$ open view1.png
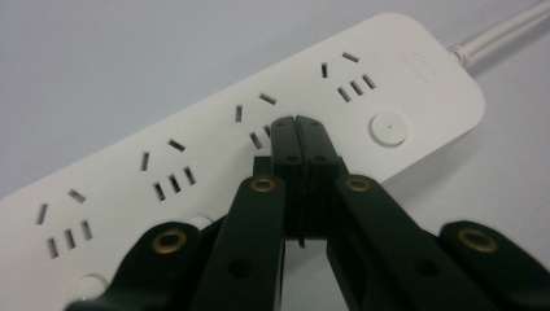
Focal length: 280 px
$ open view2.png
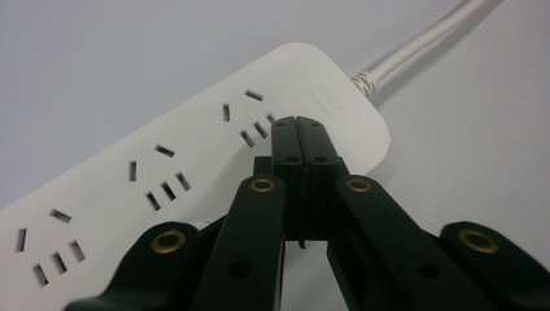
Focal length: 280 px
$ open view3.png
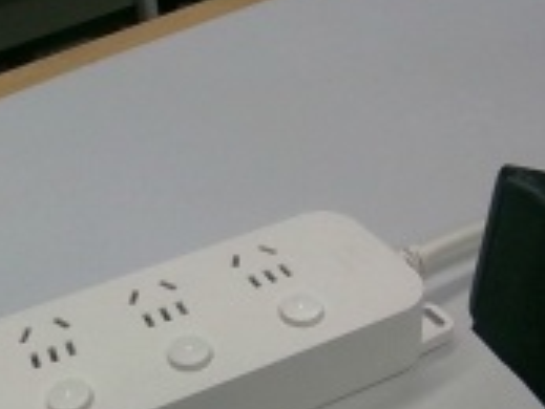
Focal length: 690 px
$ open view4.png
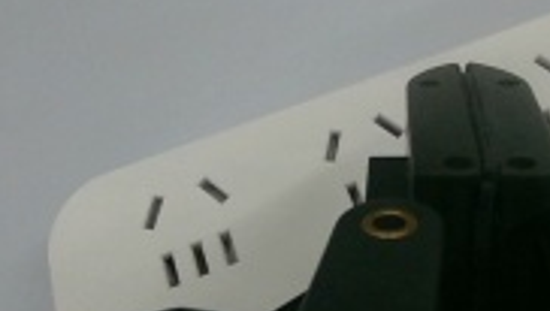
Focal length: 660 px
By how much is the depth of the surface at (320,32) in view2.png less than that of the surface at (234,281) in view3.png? 8.8 centimetres
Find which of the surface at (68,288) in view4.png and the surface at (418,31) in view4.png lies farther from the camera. the surface at (418,31) in view4.png
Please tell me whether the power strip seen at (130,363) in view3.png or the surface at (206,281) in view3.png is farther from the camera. the surface at (206,281) in view3.png
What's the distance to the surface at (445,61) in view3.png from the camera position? ~49.0 centimetres
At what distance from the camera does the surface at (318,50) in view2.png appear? ~12.9 centimetres
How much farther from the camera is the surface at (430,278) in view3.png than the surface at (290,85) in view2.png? 17.9 centimetres
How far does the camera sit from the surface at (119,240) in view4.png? ~15.5 centimetres
